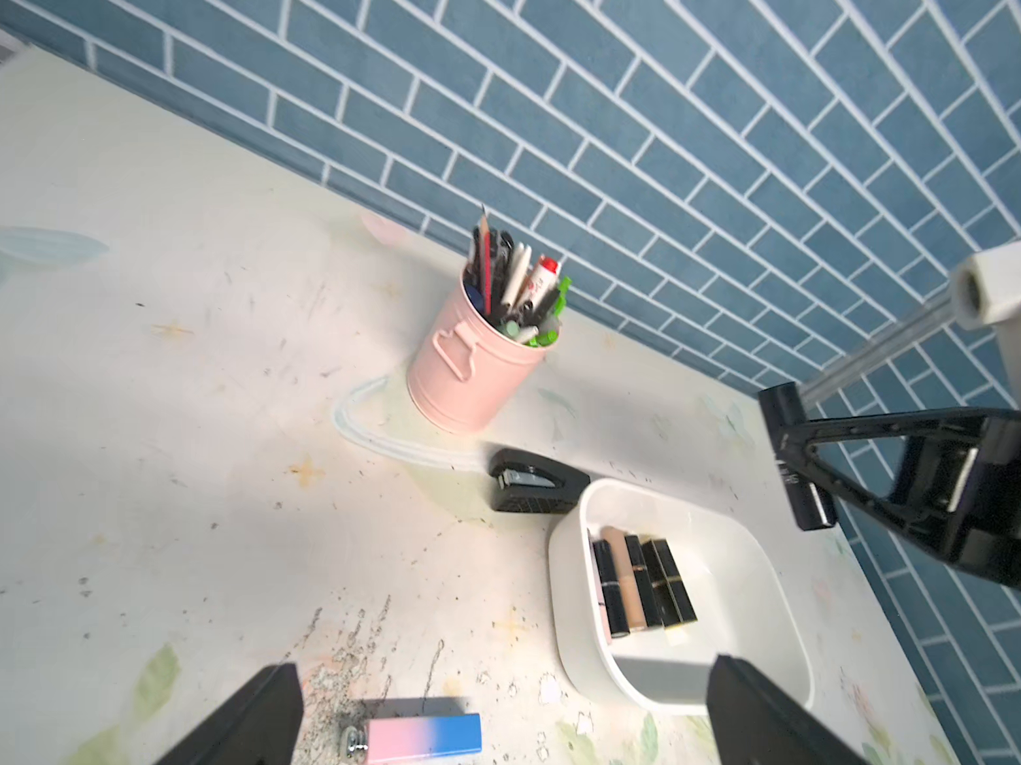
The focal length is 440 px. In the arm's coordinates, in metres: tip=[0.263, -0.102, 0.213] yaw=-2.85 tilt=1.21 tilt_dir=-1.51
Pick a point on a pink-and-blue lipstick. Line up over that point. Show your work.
Pink-and-blue lipstick: at (425, 739)
Spot straight below the gripper: (301, 744)
Offset right in the image ~ 0.064 m
Offset up in the image ~ 0.004 m
Image right, in the arm's axes = (cos(yaw), sin(yaw)) = (cos(-2.85), sin(-2.85)) = (-0.958, -0.287)
Image up, in the arm's axes = (-sin(yaw), cos(yaw)) = (0.287, -0.958)
Move = offset right * image right + offset up * image up = 0.064 * (-0.958, -0.287) + 0.004 * (0.287, -0.958) = (-0.060, -0.022) m
New position = tip + move = (0.263, -0.102) + (-0.060, -0.022) = (0.203, -0.124) m
Distance to move = sqrt((-0.060)**2 + (-0.022)**2) = 0.064 m
Already lined up (within 0.02 m)? 0.064 >= 0.02, so no
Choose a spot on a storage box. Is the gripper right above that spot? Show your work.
Storage box: at (570, 611)
Spot straight below the gripper: (301, 744)
Offset right in the image ~ 0.160 m
Offset up in the image ~ 0.078 m
Image right, in the arm's axes = (cos(yaw), sin(yaw)) = (cos(-2.85), sin(-2.85)) = (-0.958, -0.287)
Image up, in the arm's axes = (-sin(yaw), cos(yaw)) = (0.287, -0.958)
Move = offset right * image right + offset up * image up = 0.160 * (-0.958, -0.287) + 0.078 * (0.287, -0.958) = (-0.131, -0.121) m
New position = tip + move = (0.263, -0.102) + (-0.131, -0.121) = (0.132, -0.223) m
Distance to move = sqrt((-0.131)**2 + (-0.121)**2) = 0.178 m
Lined up (within 0.02 m)? 0.178 >= 0.02, so no
